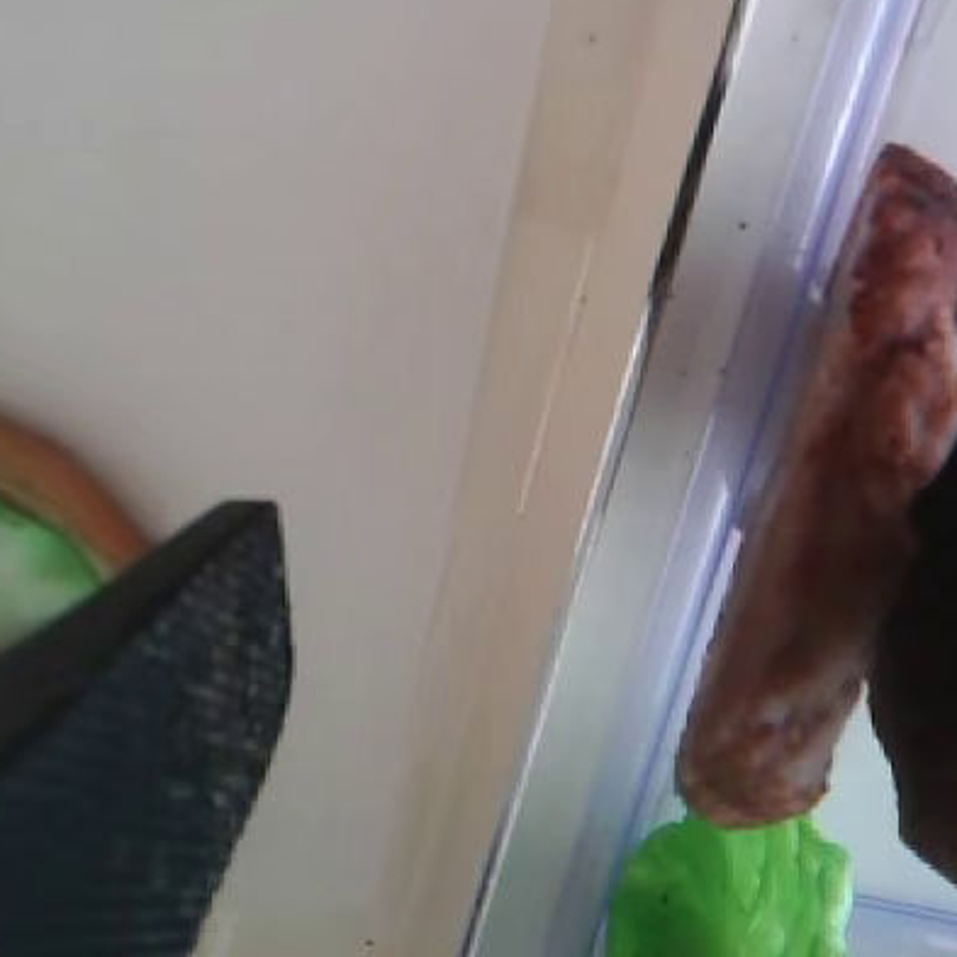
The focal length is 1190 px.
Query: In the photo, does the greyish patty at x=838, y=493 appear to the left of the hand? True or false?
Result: false
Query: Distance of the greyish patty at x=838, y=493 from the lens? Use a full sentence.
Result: The camera's distance to the greyish patty at x=838, y=493 comes out to 119 millimeters.
